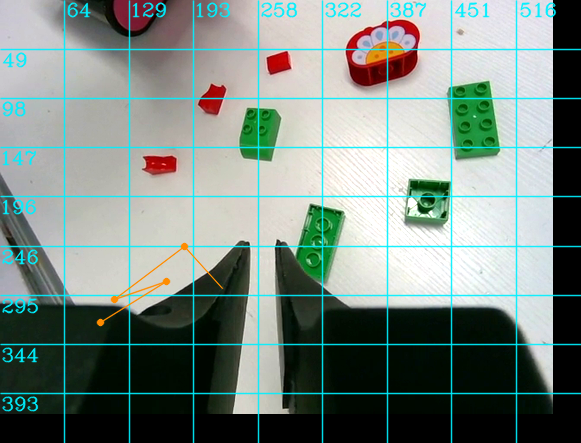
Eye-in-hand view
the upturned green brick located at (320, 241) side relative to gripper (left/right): right
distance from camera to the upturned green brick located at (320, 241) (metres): 0.30
